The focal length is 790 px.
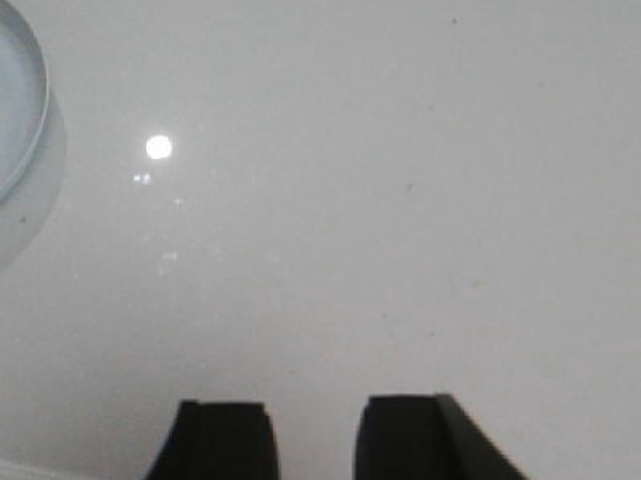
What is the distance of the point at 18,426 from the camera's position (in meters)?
0.358

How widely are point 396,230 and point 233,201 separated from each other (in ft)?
0.284

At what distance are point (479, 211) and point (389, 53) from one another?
11.2 centimetres

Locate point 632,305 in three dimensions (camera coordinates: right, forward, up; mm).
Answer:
(157, 404, -33)

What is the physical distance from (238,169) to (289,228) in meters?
0.045

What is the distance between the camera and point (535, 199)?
42.8cm

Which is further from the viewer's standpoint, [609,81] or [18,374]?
[609,81]

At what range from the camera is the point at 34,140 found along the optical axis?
0.406 m

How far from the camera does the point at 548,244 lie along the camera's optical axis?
416mm

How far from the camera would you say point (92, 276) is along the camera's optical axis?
39.2 centimetres

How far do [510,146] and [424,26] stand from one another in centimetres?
9.3

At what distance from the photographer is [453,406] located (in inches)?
4.32

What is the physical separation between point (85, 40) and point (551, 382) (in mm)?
315

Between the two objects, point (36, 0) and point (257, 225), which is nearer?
point (257, 225)

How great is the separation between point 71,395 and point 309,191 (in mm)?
157

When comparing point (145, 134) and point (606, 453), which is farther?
point (145, 134)

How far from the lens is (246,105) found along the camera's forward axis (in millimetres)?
443

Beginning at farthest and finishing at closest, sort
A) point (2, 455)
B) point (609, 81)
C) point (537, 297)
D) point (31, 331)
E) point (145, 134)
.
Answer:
point (609, 81) → point (145, 134) → point (537, 297) → point (31, 331) → point (2, 455)

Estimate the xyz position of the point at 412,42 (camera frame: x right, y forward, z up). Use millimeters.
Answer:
(54, 470, 117)

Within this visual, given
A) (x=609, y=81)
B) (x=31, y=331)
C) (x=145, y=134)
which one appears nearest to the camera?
(x=31, y=331)

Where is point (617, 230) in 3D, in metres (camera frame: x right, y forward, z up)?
(0.156, 0.422, 0.005)

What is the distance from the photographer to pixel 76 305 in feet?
1.261

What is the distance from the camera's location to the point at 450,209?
42.2cm
